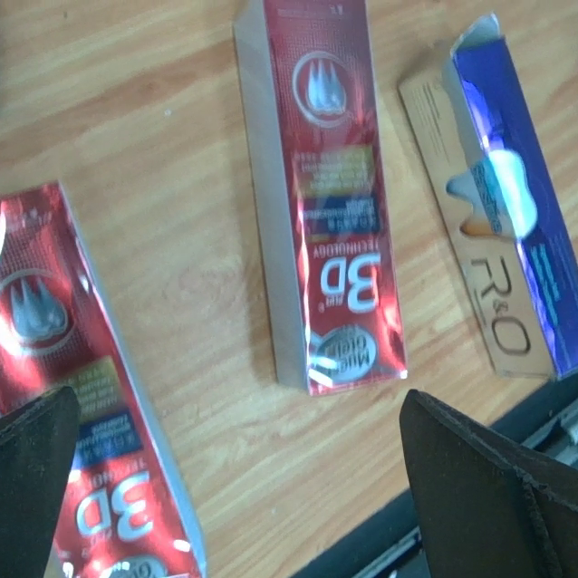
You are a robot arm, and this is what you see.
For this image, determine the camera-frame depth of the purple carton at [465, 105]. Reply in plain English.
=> The purple carton at [465, 105] sits about 30.3 cm away.
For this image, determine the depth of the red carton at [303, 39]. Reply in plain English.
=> The red carton at [303, 39] sits about 27.8 cm away.
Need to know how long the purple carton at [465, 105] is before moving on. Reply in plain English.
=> I make the purple carton at [465, 105] about 18.8 cm.
